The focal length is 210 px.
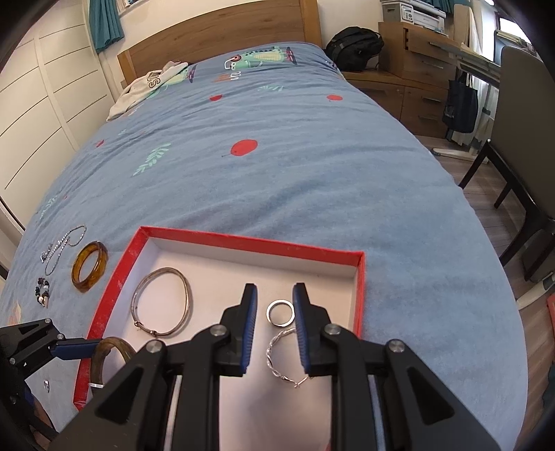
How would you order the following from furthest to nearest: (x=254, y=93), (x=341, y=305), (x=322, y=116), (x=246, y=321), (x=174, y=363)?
1. (x=254, y=93)
2. (x=322, y=116)
3. (x=341, y=305)
4. (x=246, y=321)
5. (x=174, y=363)

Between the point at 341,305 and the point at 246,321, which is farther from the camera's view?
the point at 341,305

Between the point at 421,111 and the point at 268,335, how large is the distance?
1.64 m

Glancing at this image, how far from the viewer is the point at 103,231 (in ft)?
0.80

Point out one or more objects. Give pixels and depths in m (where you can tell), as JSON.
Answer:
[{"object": "twisted ring", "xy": [283, 357]}, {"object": "bed", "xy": [278, 167], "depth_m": 0.261}, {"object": "small ring", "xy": [280, 312]}]

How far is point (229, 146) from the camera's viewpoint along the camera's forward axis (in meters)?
0.32

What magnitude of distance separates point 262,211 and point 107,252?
213 mm

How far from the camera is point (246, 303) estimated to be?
0.322ft

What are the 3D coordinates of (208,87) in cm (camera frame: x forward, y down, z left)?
(67.3, -57.9, 26.2)

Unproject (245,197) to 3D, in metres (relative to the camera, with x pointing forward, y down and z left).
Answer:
(0.231, -0.039, 0.032)

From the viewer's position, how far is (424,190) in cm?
21.0

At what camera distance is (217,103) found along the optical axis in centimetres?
49.4

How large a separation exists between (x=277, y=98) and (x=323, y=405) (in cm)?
56.5

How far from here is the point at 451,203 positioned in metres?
0.20

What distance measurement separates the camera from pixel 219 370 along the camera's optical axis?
6.6 cm

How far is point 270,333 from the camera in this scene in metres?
0.14

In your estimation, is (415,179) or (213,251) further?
(415,179)

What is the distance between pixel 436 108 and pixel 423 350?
1659 mm
